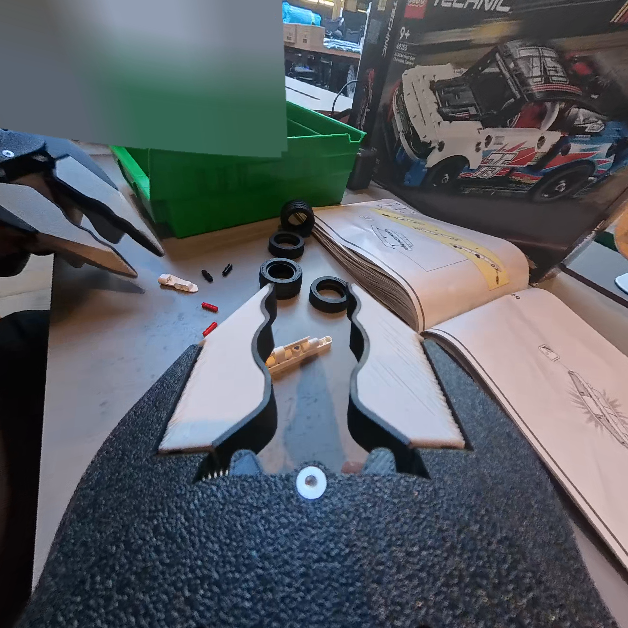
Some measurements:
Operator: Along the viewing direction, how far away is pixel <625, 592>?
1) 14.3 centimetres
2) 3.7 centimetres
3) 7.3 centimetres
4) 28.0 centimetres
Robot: 1)
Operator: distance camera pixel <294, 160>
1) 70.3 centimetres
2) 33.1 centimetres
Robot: 2)
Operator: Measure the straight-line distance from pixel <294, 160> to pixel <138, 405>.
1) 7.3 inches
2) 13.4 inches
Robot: 2)
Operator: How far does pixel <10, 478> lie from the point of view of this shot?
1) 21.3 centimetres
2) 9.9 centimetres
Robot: 1)
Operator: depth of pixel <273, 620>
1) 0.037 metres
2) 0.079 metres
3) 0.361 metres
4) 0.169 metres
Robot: 1)
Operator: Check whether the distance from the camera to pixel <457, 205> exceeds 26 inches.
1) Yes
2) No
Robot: 2)
